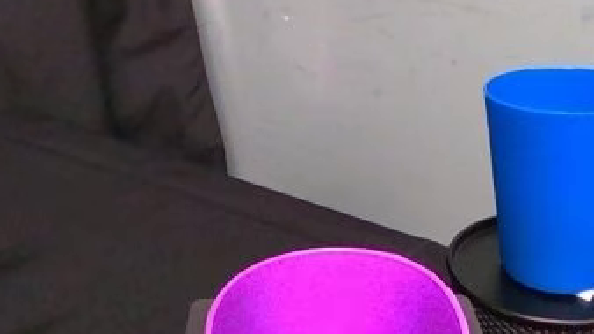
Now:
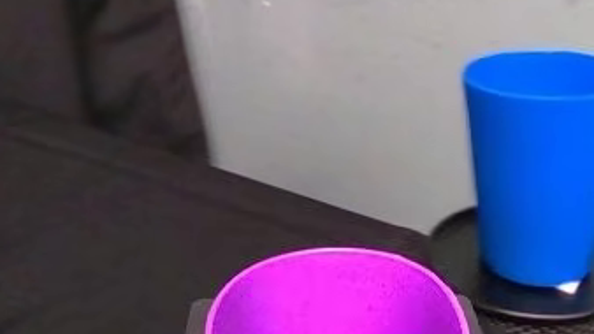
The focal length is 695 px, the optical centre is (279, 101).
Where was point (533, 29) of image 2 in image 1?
[550, 44]
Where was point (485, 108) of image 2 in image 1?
[506, 122]
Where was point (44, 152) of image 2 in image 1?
[71, 162]
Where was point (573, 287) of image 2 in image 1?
[591, 294]
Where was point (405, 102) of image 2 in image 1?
[422, 116]
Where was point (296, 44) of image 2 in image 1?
[315, 58]
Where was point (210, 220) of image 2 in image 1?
[234, 230]
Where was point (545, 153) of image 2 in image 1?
[564, 167]
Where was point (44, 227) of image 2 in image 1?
[74, 236]
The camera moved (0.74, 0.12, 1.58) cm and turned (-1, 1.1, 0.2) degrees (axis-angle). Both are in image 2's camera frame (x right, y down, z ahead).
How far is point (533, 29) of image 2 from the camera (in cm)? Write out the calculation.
Match in image 1: (550, 44)
Lens distortion: small
With the camera's turn undone = (550, 44) rotated by (1, -1.1, -0.2) degrees = (535, 31)
Disparity in x = 535 - 533 = 2 px, too small to triangulate
Depth by eye: about 67.0 cm
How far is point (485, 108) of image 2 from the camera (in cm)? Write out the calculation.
Match in image 1: (506, 122)
Lens distortion: small
With the camera's turn undone = (506, 122) rotated by (1, -1.1, -0.2) degrees = (491, 109)
Disparity in x = 491 - 485 = 6 px, too small to triangulate
Depth by eye: about 25.3 cm
